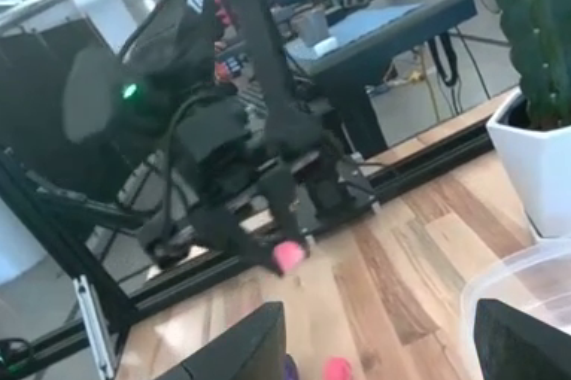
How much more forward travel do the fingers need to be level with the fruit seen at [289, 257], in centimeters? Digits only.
27.1
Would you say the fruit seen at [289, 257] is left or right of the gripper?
left
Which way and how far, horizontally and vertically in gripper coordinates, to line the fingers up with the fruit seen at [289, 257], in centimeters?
left 4.9 / down 10.1
